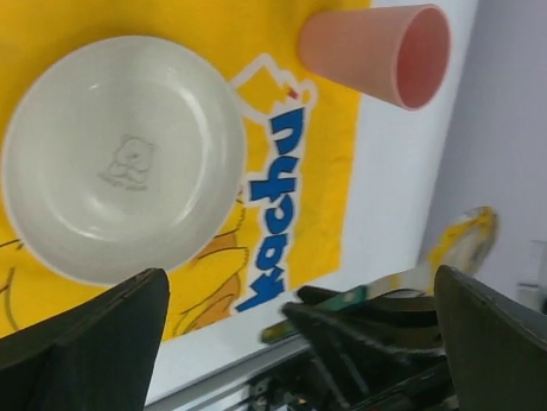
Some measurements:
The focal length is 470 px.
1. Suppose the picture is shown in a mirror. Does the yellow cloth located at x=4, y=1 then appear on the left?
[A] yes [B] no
[B] no
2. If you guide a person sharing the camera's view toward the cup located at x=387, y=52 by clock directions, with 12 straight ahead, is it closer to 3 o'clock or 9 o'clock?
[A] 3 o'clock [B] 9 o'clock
[A] 3 o'clock
